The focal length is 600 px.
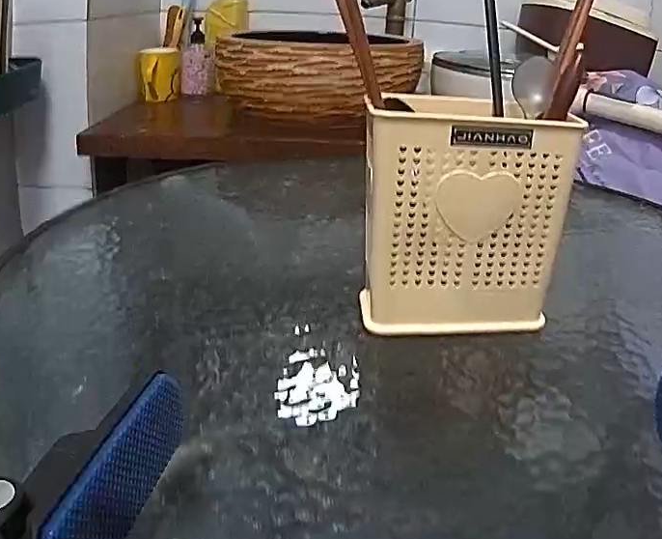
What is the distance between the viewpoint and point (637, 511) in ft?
0.83

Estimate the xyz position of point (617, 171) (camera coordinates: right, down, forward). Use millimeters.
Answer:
(465, -154, 878)

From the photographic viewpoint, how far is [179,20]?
1192mm

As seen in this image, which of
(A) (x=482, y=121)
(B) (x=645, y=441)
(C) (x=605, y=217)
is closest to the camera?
(B) (x=645, y=441)

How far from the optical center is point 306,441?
1.034 ft

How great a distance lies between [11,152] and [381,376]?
91.3 centimetres

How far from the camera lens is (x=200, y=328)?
41.3 centimetres

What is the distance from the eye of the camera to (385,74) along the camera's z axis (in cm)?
92.7

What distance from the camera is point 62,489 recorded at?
82 mm

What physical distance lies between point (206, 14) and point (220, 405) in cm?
107.1

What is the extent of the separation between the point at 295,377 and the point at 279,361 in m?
0.02

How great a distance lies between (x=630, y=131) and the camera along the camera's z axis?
868 millimetres

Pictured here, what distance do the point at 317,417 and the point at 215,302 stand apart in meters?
0.15

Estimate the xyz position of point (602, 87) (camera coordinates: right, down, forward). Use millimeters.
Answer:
(487, -324, 952)

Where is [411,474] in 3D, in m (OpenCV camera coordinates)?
(0.039, 0.106, 0.291)

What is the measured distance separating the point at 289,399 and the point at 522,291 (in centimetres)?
18.1

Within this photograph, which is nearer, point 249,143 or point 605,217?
point 605,217

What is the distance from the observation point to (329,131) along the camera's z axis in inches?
37.00

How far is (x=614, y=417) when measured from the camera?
32.4 cm

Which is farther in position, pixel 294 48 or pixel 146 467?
pixel 294 48

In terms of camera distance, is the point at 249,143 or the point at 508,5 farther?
the point at 508,5

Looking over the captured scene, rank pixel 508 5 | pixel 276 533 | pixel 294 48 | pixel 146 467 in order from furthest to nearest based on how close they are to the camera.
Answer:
1. pixel 508 5
2. pixel 294 48
3. pixel 276 533
4. pixel 146 467

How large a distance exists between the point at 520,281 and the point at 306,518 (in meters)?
0.23
